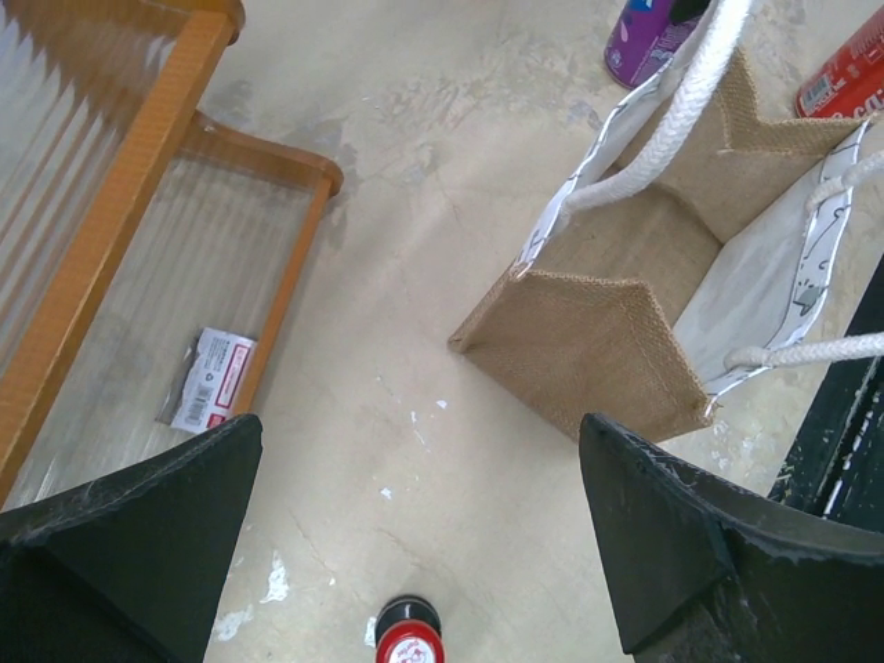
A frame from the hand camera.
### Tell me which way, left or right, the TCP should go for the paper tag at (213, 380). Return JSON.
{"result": "left"}

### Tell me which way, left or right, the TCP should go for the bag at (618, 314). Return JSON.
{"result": "right"}

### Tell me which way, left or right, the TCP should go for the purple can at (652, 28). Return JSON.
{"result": "right"}

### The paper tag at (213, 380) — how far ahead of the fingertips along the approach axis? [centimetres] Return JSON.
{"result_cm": 13}

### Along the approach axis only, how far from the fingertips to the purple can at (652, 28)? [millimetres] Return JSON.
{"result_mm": 382}

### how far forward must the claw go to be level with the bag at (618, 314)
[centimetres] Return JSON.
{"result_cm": 11}

